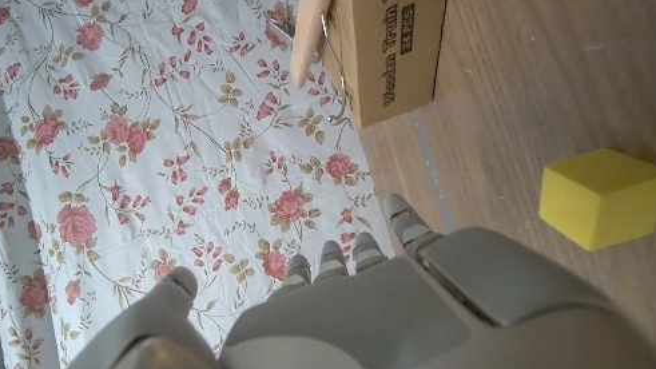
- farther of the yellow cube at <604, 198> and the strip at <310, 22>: the strip
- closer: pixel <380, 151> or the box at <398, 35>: the box at <398, 35>
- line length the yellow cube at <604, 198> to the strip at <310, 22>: 228 millimeters
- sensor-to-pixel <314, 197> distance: 585 millimeters
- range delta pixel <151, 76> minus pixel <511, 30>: 414 millimeters
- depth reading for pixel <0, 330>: 506 millimeters
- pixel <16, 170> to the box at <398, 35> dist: 826 millimeters
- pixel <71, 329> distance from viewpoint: 519 millimeters
